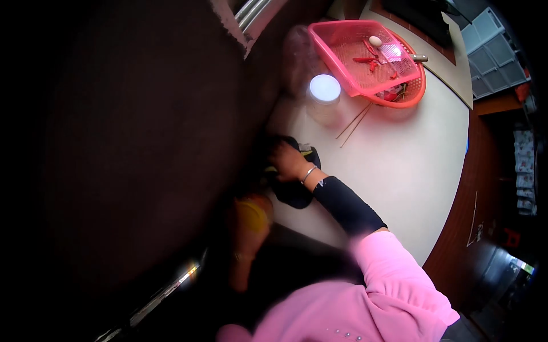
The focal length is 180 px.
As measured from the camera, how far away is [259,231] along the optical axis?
1.224 ft

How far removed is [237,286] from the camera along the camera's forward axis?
1.030ft

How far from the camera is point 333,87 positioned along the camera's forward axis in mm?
347

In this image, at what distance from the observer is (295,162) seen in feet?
1.487

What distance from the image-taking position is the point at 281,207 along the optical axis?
52.3 cm

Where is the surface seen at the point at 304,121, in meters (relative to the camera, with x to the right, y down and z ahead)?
(0.068, -0.160, 0.510)

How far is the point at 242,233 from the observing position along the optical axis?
0.354 metres

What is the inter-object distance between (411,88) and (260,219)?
0.623 m

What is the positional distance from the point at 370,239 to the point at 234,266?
0.271 metres

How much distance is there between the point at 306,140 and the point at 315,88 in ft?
0.609

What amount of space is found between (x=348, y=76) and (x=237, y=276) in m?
0.487

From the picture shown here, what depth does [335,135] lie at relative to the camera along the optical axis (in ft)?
1.656

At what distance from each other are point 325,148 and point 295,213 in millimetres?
212

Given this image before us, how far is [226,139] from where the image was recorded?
1.026 ft

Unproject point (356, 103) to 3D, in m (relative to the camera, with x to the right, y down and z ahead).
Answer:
(0.236, -0.226, 0.485)

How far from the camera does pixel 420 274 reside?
0.147 meters

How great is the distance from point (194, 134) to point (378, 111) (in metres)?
0.529

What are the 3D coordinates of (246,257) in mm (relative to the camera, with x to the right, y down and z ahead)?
(-76, 177, 338)
